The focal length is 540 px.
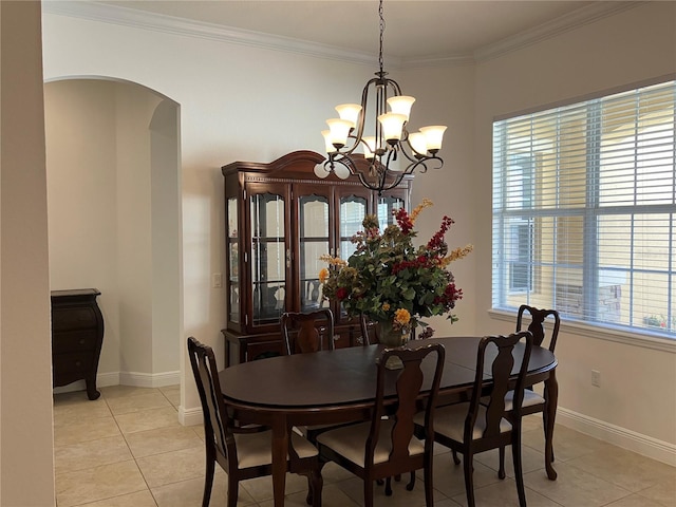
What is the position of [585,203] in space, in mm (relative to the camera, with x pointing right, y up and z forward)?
(1827, 370, 4016)

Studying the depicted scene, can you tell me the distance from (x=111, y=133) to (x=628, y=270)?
4.58 metres

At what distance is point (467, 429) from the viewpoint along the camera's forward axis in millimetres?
2768

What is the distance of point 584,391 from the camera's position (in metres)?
4.00

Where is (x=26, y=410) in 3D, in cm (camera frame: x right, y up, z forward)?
(-64, -32, 112)

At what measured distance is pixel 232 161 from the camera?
14.2 ft

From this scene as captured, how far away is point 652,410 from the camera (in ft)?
11.7

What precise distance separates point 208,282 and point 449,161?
2.39 m

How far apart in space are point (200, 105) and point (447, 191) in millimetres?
2277

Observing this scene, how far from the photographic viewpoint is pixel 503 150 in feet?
15.3

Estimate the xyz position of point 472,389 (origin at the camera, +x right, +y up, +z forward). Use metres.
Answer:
(0.67, -0.68, 2.72)

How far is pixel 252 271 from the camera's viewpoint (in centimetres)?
407

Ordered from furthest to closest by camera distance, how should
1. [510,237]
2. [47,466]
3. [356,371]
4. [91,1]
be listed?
[510,237] → [91,1] → [356,371] → [47,466]

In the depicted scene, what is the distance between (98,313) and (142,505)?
232cm

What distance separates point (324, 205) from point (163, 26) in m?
1.79

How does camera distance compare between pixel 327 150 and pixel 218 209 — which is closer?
pixel 327 150

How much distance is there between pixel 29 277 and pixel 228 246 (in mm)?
3181

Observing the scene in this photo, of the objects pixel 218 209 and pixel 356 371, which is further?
pixel 218 209

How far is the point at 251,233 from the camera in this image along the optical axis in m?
4.06

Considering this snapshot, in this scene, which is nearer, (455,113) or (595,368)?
(595,368)

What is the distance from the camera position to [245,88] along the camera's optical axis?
14.4 feet

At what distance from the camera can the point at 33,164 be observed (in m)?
1.12

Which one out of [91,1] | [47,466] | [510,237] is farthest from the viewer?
[510,237]
